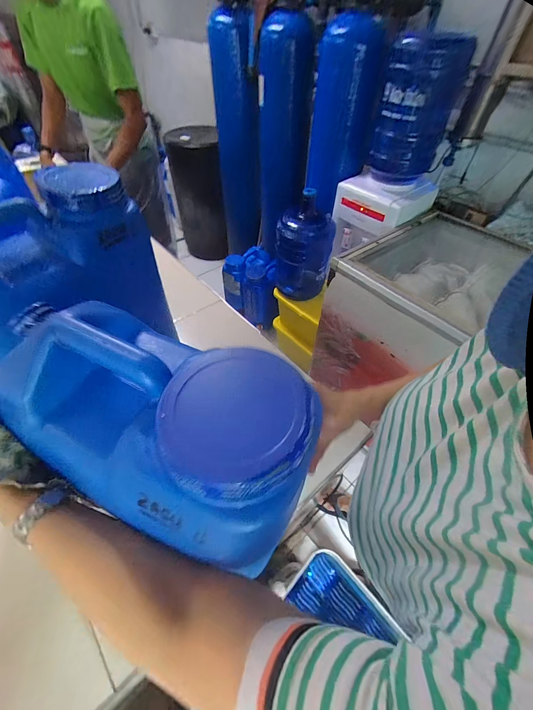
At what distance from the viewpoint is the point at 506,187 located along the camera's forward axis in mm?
1279

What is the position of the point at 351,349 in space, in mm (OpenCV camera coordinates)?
(352, -23, 1199)

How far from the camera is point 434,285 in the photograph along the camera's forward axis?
1272mm

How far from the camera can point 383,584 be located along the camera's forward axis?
0.227 m

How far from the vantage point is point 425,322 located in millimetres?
862

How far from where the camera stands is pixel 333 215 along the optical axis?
4.621 feet

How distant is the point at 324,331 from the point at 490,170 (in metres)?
1.043

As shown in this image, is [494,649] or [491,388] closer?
[494,649]

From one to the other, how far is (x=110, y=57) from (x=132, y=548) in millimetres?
1651

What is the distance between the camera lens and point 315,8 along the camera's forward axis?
1.262 meters

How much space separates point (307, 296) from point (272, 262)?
19.36 inches

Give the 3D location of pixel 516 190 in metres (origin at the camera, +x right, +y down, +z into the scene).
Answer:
(1.078, -0.711, 1.241)

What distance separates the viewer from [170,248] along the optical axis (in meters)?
2.189

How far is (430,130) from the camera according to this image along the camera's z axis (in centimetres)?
118.6

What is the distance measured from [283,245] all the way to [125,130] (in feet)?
3.219

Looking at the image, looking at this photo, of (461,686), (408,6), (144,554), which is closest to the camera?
(461,686)

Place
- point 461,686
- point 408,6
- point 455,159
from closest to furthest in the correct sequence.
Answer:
point 461,686, point 408,6, point 455,159

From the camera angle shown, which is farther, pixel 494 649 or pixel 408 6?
pixel 408 6

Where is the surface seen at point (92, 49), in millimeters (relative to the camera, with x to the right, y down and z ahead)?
(-671, -1179, 1108)

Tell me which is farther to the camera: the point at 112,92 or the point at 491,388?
the point at 112,92

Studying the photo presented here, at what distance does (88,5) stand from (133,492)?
1.837 metres

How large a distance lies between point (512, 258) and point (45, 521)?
5.590ft

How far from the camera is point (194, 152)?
7.337 feet
